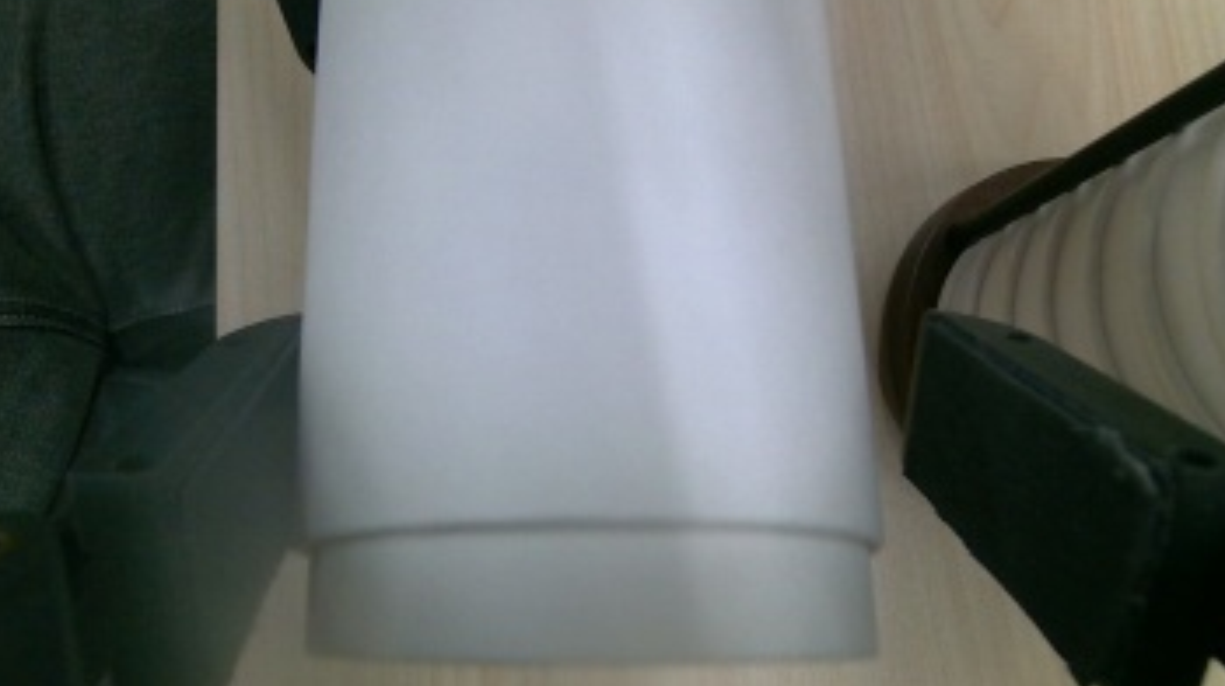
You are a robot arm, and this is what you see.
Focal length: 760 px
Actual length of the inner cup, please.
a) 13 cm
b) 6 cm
b
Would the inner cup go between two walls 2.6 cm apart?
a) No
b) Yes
b
